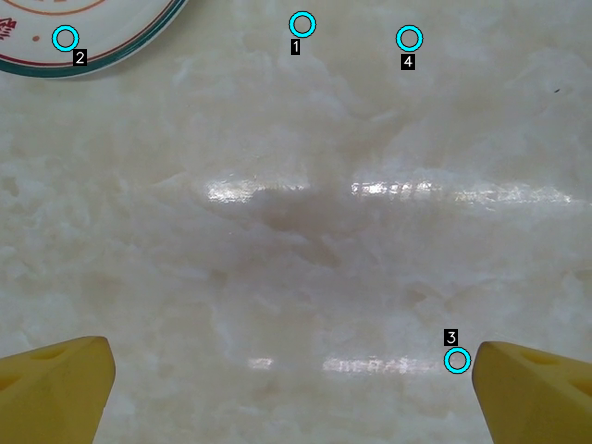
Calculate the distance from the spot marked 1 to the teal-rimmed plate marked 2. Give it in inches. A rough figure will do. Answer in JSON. {"result_in": 5}
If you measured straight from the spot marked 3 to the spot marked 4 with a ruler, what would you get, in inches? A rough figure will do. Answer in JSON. {"result_in": 8}
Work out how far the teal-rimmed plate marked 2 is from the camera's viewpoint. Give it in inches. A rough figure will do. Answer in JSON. {"result_in": 8}
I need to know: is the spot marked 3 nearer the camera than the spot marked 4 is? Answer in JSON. {"result": false}
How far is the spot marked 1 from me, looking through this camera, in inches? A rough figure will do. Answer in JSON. {"result_in": 8}
